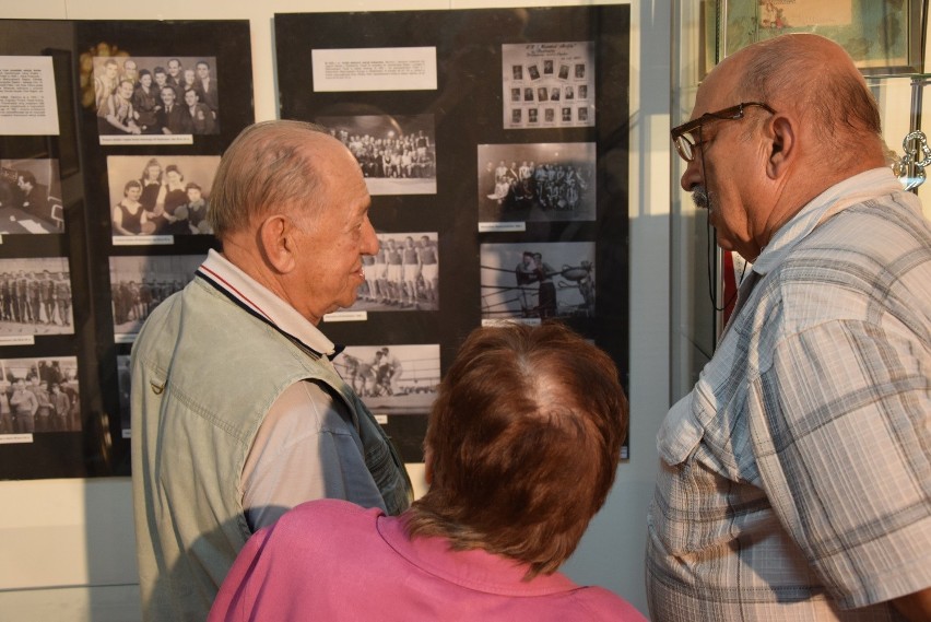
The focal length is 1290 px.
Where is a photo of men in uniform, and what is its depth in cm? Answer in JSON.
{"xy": [390, 150], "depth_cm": 192.5}
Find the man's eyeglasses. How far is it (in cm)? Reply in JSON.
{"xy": [697, 124], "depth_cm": 138.5}
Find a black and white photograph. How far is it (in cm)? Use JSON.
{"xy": [155, 95], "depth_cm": 190.7}
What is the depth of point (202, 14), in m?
1.891
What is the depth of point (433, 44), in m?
1.888
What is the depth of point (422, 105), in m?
1.906
